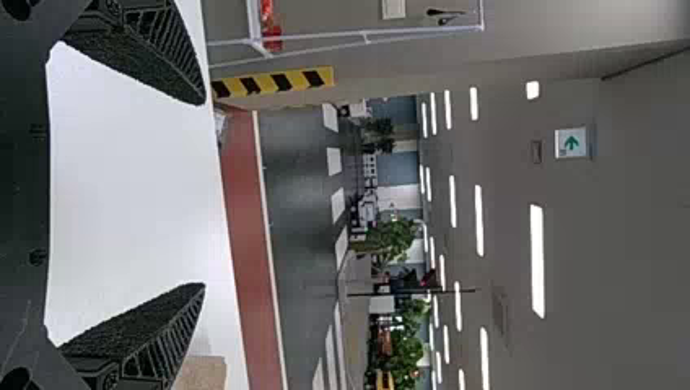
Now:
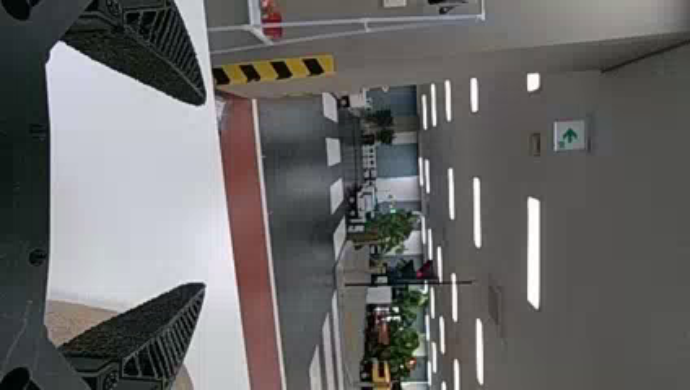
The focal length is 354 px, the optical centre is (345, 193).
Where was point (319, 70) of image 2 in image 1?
[319, 82]
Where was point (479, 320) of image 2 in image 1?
[483, 329]
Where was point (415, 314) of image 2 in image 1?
[419, 323]
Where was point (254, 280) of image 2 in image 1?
[256, 293]
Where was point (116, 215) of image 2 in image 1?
[112, 246]
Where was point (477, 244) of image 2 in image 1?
[480, 252]
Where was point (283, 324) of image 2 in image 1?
[286, 337]
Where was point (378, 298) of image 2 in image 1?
[381, 307]
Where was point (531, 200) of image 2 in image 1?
[533, 207]
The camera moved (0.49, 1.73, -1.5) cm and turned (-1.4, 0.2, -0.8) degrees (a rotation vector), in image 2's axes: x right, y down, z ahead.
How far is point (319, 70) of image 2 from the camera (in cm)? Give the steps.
Match in image 1: (319, 82)
Lens distortion: small
With the camera's turn undone = (319, 82) rotated by (1.4, -0.2, 0.8) degrees = (319, 72)
Disparity in y = 72 - 70 = 2 px, too small to triangulate
Depth by eye ≈ 202.1 cm
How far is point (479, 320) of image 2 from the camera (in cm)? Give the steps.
Match in image 1: (483, 329)
Lens distortion: small
With the camera's turn undone = (483, 329) rotated by (1.4, -0.2, 0.8) degrees = (479, 321)
Disparity in y = 321 - 320 = 1 px, too small to triangulate
Depth by eye ≈ 663.9 cm
